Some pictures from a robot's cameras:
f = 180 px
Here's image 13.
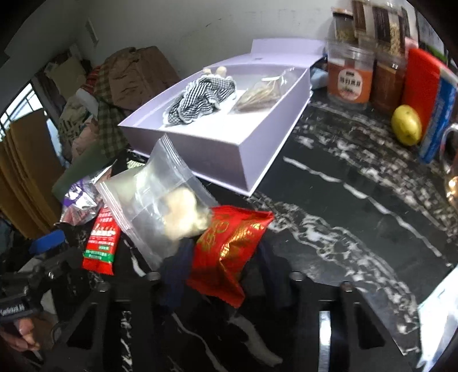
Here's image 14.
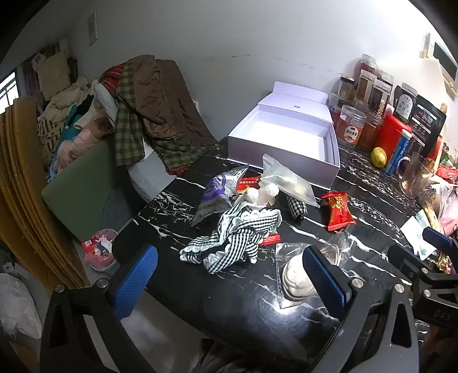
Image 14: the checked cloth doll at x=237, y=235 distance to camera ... 19.1 centimetres
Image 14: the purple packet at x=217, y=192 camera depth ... 23.3 centimetres
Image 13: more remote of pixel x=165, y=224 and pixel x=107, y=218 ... pixel x=107, y=218
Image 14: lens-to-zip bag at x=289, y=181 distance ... 22.0 centimetres
